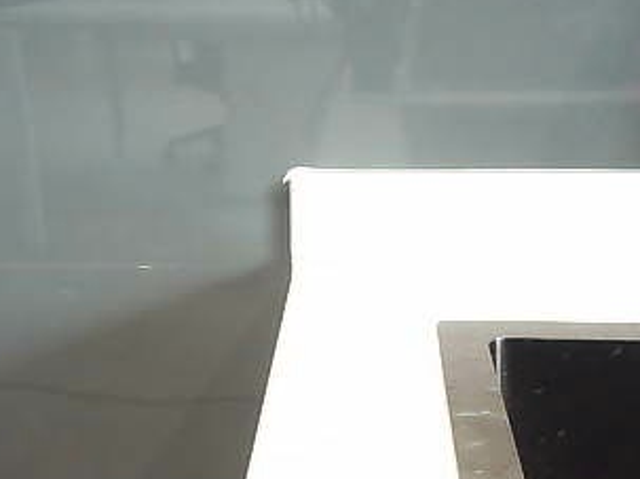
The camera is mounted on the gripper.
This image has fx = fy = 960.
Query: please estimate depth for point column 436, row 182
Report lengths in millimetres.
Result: Its depth is about 613 mm.
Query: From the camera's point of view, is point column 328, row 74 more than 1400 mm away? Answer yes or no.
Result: no
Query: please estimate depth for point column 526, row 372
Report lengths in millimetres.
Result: About 489 mm.
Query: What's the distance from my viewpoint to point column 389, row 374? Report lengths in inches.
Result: 17.8 in or so.
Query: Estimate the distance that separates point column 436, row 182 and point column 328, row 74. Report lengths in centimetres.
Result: It comes to 9.5 cm.
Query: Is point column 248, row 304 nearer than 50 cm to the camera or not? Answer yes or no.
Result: no
